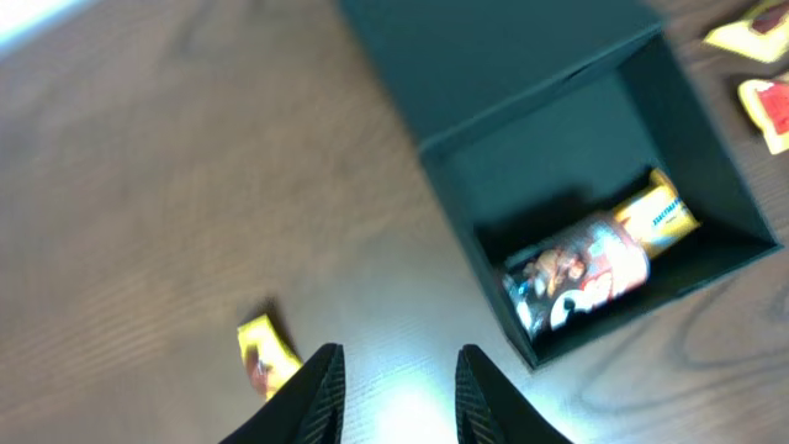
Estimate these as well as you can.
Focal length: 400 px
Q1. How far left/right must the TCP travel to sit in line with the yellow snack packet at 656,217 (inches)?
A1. Should be 8.5 in to the right.

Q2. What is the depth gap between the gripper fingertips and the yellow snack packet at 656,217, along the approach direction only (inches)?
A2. It's 9.1 in.

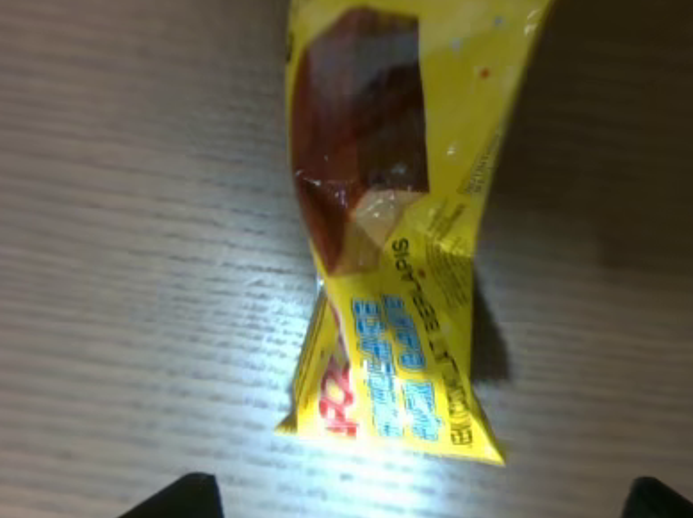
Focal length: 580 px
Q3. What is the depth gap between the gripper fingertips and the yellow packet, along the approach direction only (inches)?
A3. It's 1.4 in.

